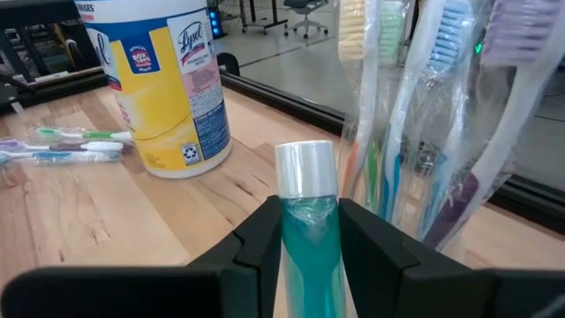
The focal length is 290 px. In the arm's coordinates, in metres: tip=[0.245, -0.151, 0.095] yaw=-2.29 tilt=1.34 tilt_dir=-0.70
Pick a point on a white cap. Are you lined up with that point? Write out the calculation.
White cap: pixel (306, 175)
Spot straight below the gripper: (310, 209)
Error right in the picture ≈ -0.001 m
Error up in the picture ≈ 0.001 m
Picture right, in the arm's axes = (cos(yaw), sin(yaw)) = (cos(-2.29), sin(-2.29)) = (-0.659, -0.752)
Picture up, in the arm's axes = (-sin(yaw), cos(yaw)) = (0.752, -0.659)
Move = error right * picture right + error up * picture up = -0.001 * (-0.659, -0.752) + 0.001 * (0.752, -0.659) = (0.001, 0.000) m
Goal = tip + move = (0.245, -0.151) + (0.001, 0.000) = (0.246, -0.151) m
Distance to move = sqrt(0.001^2 + 0.000^2) = 0.001 m
Lined up (within 0.02 m)? 0.001 < 0.02, so yes
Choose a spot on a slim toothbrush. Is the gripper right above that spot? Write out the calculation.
Slim toothbrush: pixel (433, 58)
Spot straight below the gripper: (310, 209)
Error right in the picture ≈ 0.053 m
Error up in the picture ≈ 0.035 m
Picture right, in the arm's axes = (cos(yaw), sin(yaw)) = (cos(-2.29), sin(-2.29)) = (-0.659, -0.752)
Picture up, in the arm's axes = (-sin(yaw), cos(yaw)) = (0.752, -0.659)
Move = error right * picture right + error up * picture up = 0.053 * (-0.659, -0.752) + 0.035 * (0.752, -0.659) = (-0.009, -0.063) m
Goal = tip + move = (0.245, -0.151) + (-0.009, -0.063) = (0.236, -0.214) m
Distance to move = sqrt((-0.009)^2 + (-0.063)^2) = 0.064 m
Lined up (within 0.02 m)? 0.064 >= 0.02, so no
